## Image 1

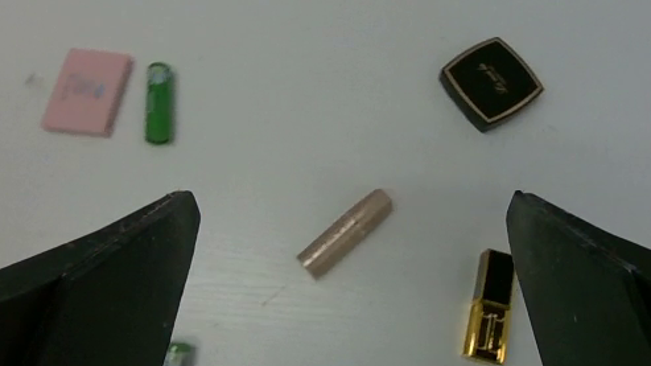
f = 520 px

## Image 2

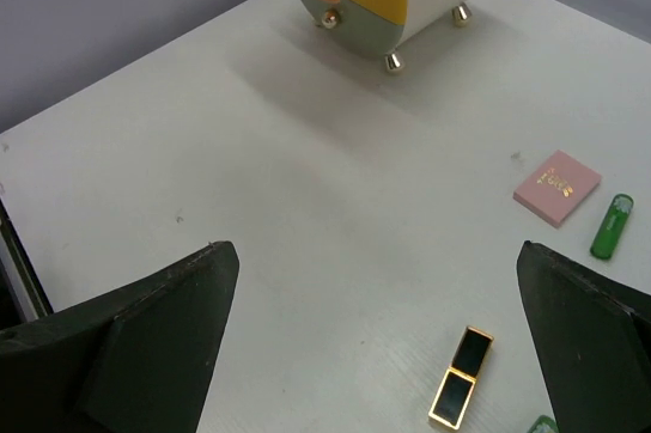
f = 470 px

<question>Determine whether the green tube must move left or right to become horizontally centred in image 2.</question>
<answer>left</answer>
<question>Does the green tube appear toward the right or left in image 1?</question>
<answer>left</answer>
